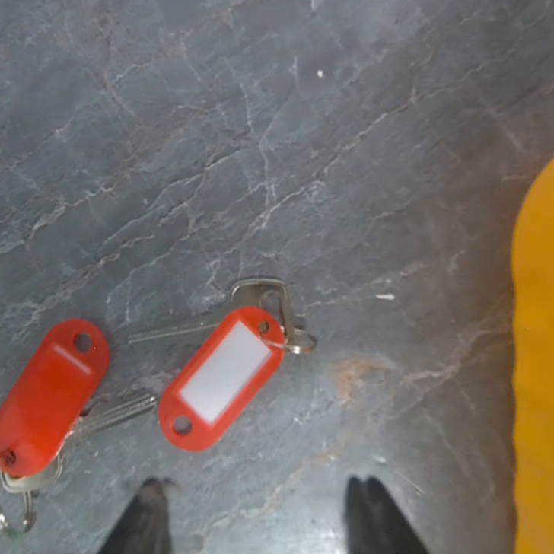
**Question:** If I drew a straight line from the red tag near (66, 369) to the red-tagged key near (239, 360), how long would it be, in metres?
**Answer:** The direct distance between the red tag near (66, 369) and the red-tagged key near (239, 360) works out to 0.055m.

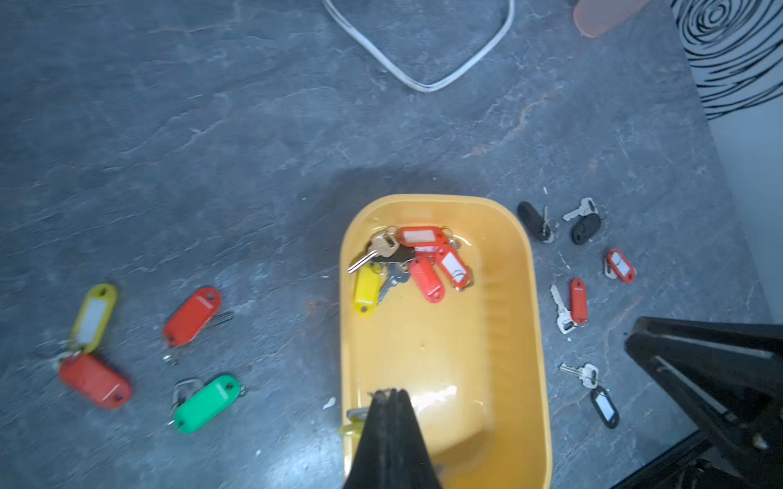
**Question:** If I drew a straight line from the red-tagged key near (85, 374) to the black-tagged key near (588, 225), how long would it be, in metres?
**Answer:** The direct distance between the red-tagged key near (85, 374) and the black-tagged key near (588, 225) works out to 0.501m.

